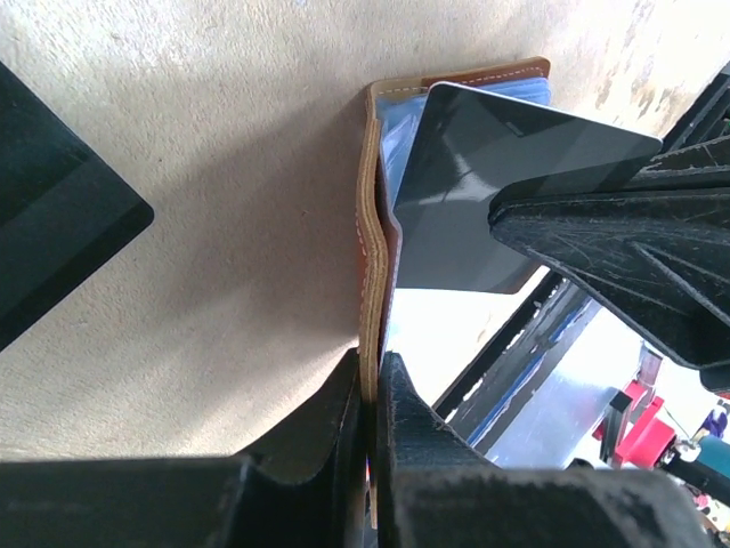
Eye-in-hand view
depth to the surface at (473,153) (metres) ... 0.123
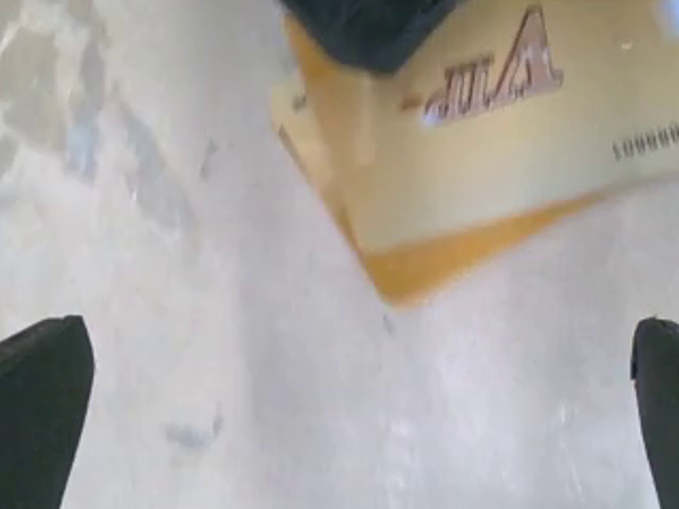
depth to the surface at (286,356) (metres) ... 0.221
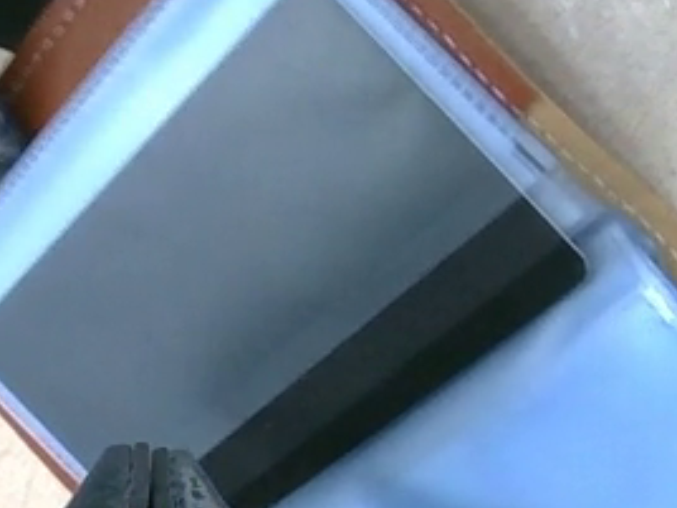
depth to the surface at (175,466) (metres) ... 0.130
